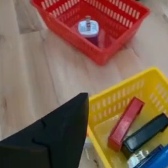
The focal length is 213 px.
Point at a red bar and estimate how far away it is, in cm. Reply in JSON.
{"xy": [124, 123], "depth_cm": 24.8}
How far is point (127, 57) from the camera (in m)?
0.347
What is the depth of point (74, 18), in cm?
38.7
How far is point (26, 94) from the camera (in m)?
0.298
